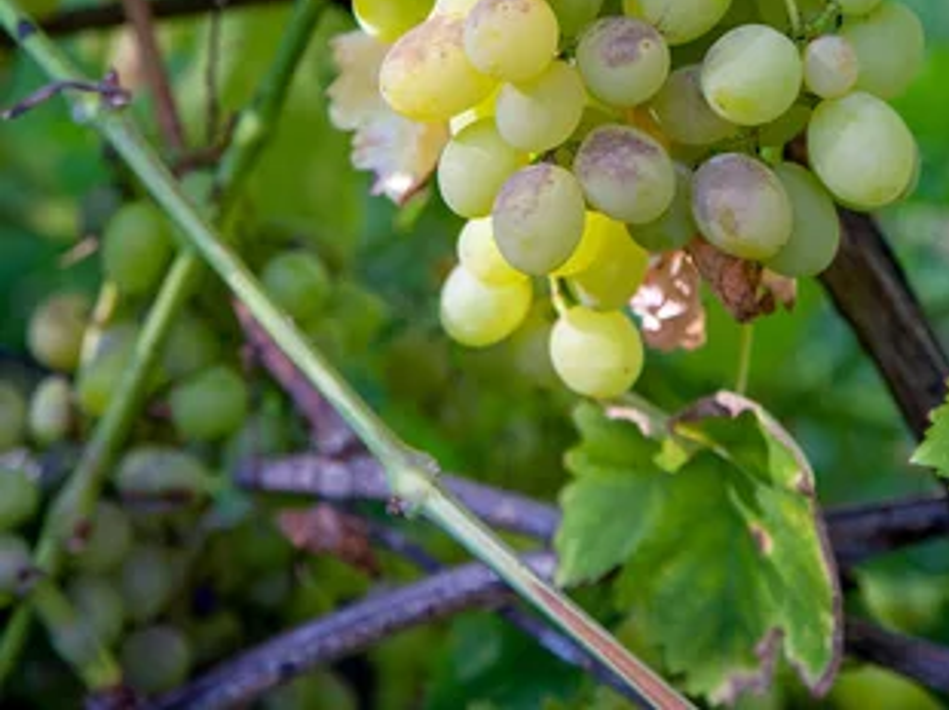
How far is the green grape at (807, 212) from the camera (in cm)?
78.4
